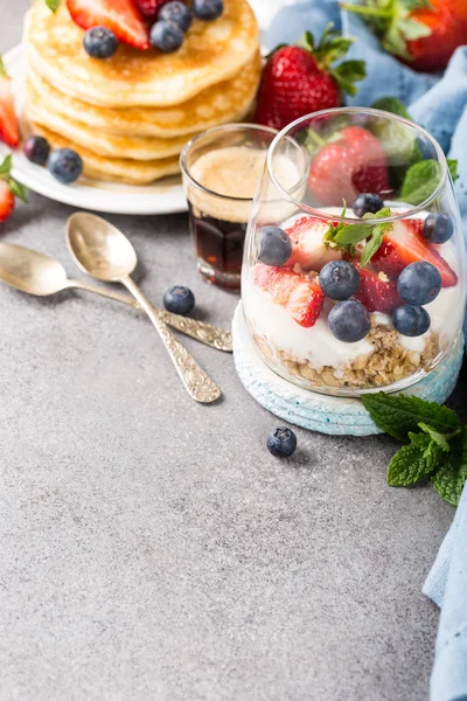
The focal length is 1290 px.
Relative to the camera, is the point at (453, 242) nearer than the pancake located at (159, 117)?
yep
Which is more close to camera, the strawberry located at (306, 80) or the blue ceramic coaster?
blue ceramic coaster
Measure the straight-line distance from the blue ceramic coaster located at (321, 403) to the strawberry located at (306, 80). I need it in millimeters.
211
